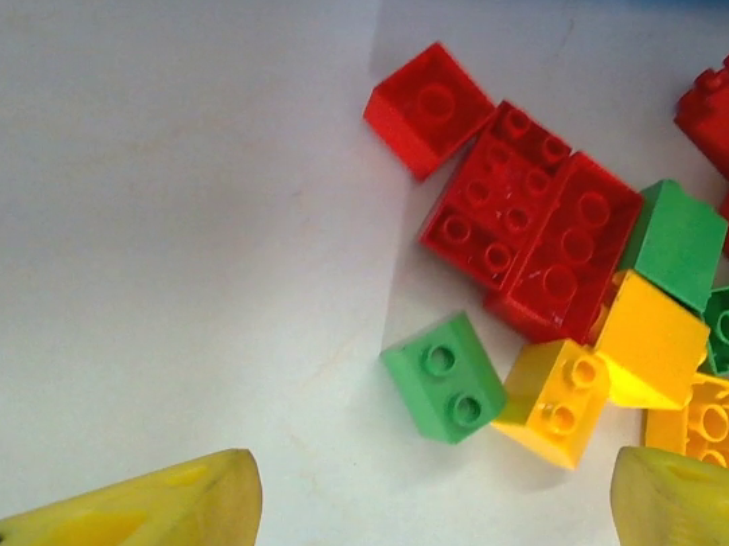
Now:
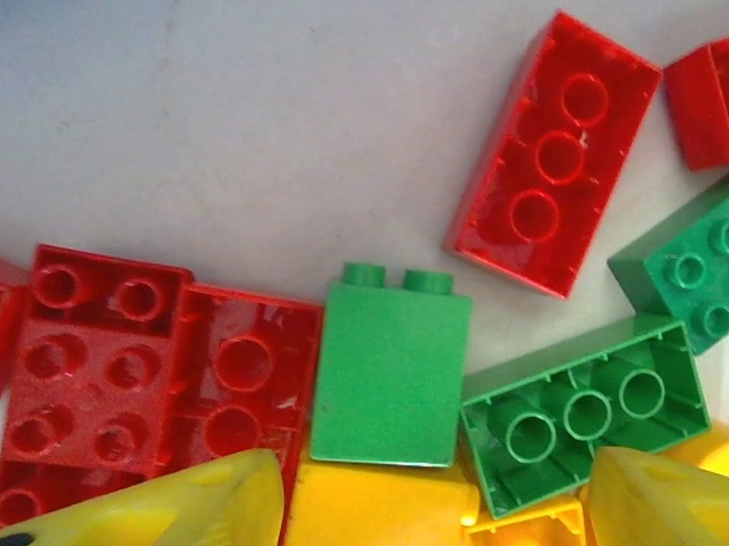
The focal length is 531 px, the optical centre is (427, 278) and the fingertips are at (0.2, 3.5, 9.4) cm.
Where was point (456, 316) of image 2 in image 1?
[718, 230]
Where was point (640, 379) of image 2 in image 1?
out of view
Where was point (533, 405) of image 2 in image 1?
out of view
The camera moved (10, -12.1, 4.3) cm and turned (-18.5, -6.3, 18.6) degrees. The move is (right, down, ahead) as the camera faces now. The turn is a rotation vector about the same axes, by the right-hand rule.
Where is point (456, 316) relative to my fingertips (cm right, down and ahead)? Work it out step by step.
Same point in image 1: (718, 230)
Lens distortion: small
Without the rotation = (718, 230) rotated by (18.5, 6.3, -18.6) degrees = (773, -88)
Parallax in y = -88 − 316 = -404 px
Pixels from centre = -88 − 278 = -366 px
Depth = (focal length × move down − pixels from centre × move ahead) ÷ parallax = (531 × (-12.1) − (-366) × 4.3) ÷ (-404) = (-6425.1 − (-1573.8)) ÷ (-404) = -4851.3 ÷ (-404) = 12.0 cm
Right of the camera = (x − centre x) × depth ÷ focal length = (456 − 427) × 12.0 ÷ 531 = 0.7 cm
Down from the camera = (y − centre y) × depth ÷ focal length = (316 − 278) × 12.0 ÷ 531 = 0.9 cm
From the fingertips = (right, down, depth) − fingertips = (0.7, 0.9, 12.0) − (0.2, 3.5, 9.4) = (0.5, -2.6, 2.6) cm
Would the fingertips close on that exact spot? no
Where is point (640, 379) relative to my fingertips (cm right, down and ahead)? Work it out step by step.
Same point in image 1: out of view, so can't triangulate
Estimated depth ≈ 14.1 cm
Right of the camera = (x − centre x) × depth ÷ focal length = (640 − 427) × 14.1 ÷ 531 = 5.7 cm
Down from the camera = (y − centre y) × depth ÷ focal length = (379 − 278) × 14.1 ÷ 531 = 2.7 cm
From the fingertips = (right, down, depth) − fingertips = (5.7, 2.7, 14.1) − (0.2, 3.5, 9.4) = (5.5, -0.8, 4.7) cm
Would the fingertips close on that exact spot? no
